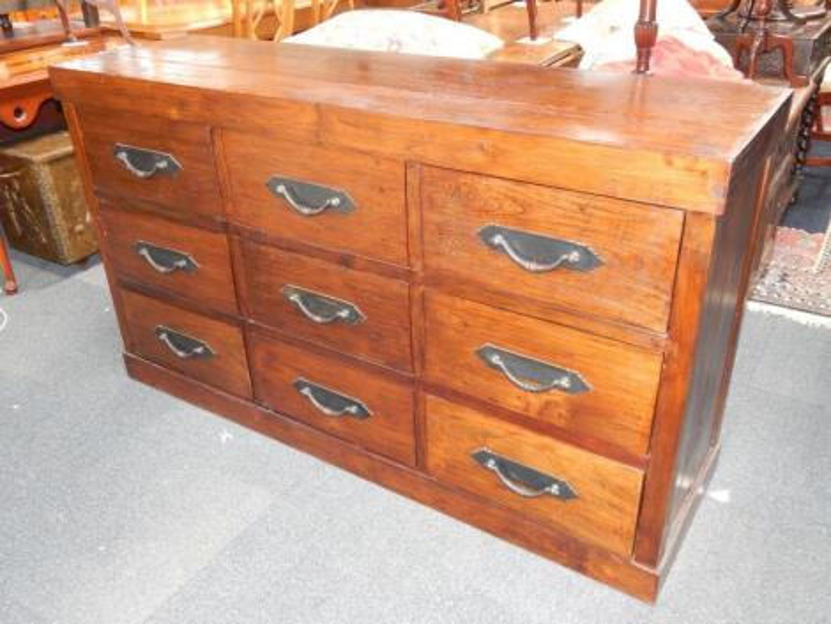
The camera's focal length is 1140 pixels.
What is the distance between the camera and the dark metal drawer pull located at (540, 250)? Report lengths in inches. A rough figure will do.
74

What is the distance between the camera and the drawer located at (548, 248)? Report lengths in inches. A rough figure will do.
74

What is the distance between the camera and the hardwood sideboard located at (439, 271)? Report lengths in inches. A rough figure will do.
80

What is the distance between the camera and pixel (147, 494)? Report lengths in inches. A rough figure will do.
95

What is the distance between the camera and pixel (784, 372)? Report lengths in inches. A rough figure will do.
109

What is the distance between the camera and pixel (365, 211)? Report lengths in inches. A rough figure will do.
81

